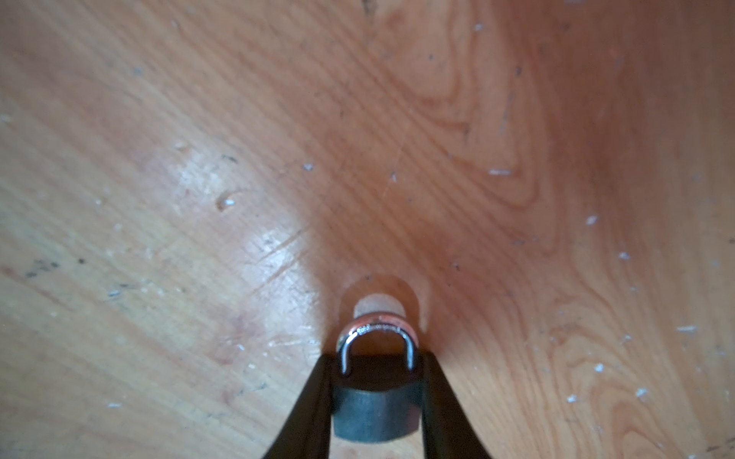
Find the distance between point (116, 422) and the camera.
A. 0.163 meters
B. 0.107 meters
B.
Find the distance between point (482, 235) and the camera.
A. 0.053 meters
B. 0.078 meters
B.
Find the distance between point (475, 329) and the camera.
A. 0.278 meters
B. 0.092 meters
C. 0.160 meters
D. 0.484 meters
B.
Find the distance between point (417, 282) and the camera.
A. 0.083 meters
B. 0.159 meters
A.
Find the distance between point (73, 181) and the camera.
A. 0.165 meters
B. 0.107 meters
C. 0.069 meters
C.
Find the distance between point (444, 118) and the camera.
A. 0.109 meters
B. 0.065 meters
B.
